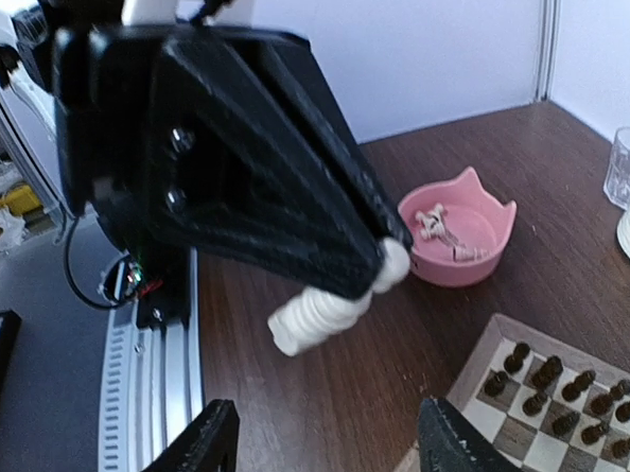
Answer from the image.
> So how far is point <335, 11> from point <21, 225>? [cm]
73.8
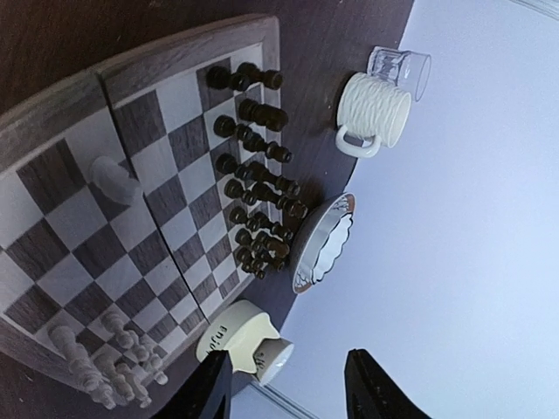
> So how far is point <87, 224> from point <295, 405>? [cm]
82.7
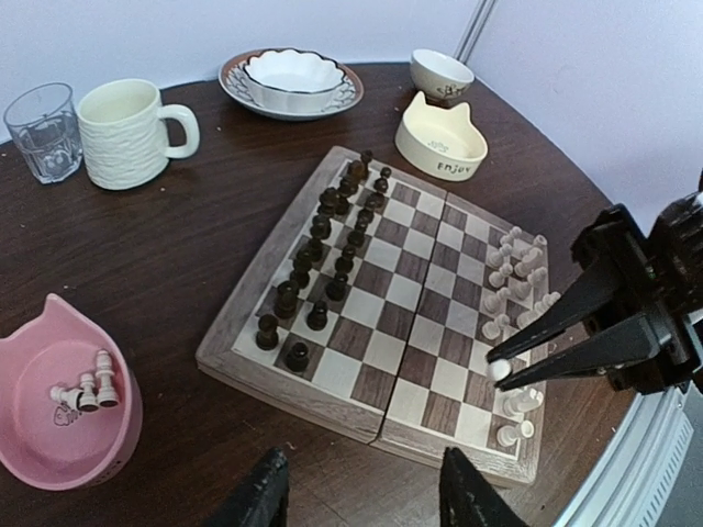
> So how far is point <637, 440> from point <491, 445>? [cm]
23.6
